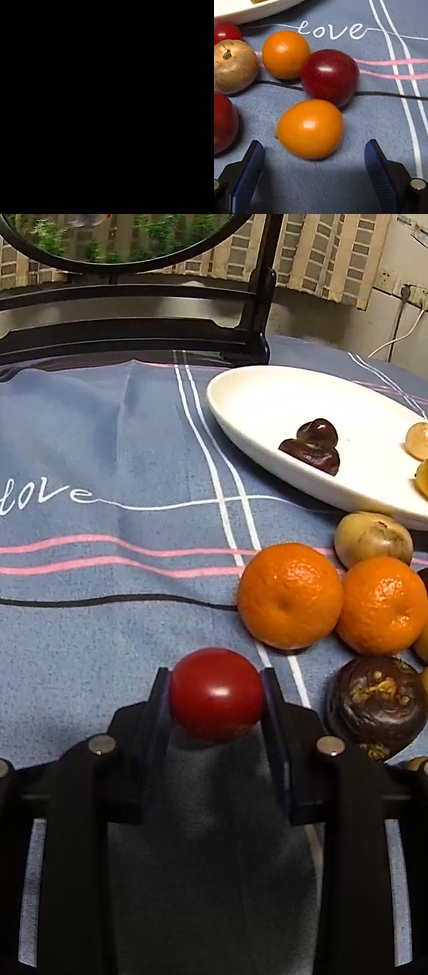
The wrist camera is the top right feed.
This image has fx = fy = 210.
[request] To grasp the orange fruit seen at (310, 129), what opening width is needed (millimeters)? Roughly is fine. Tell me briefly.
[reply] The estimated width of the orange fruit seen at (310, 129) is 37 millimeters.
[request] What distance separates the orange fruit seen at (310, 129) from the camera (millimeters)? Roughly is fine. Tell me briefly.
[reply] Measured from the camera, the orange fruit seen at (310, 129) is 107 millimeters away.
